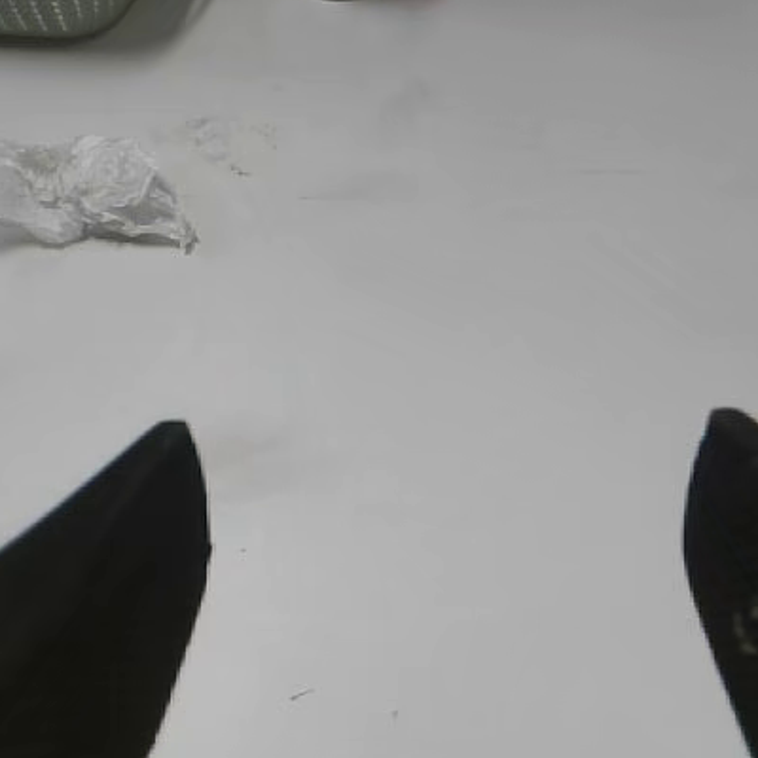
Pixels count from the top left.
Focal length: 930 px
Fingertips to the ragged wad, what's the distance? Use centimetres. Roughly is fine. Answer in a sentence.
The ragged wad lies roughly 36 cm from the fingertips.
